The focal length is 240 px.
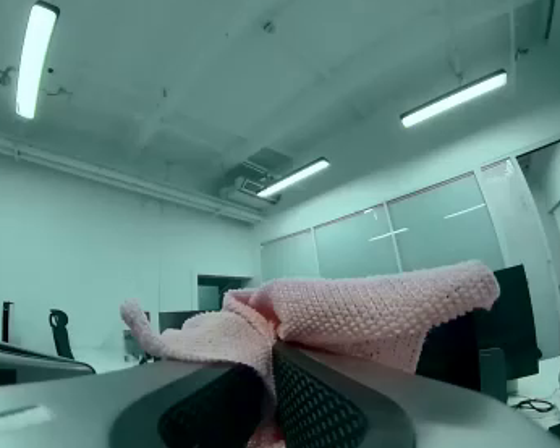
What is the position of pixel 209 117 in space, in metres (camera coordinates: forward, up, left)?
(2.925, 1.380, 0.904)

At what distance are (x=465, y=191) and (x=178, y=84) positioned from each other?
129.94 inches

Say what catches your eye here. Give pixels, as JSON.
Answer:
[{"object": "cloth", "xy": [381, 309]}]

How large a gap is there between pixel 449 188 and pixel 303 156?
2.34 m

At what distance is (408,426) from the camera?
0.140 feet

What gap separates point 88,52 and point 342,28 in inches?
97.51

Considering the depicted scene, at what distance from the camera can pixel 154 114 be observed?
7.965 ft

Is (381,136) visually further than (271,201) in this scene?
No

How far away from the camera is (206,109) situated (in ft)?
9.11

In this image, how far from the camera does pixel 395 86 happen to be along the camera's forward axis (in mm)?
2767

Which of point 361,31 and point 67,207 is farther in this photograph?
point 67,207

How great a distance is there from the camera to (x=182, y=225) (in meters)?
3.61

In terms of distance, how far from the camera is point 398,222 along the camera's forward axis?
2896 millimetres

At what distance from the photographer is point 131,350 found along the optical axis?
74.63 inches

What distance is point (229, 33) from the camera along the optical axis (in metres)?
1.71

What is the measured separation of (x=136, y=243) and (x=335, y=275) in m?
2.77

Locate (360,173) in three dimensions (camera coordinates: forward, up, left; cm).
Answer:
(336.6, 71.8, -114.8)

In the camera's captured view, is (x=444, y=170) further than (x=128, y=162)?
No
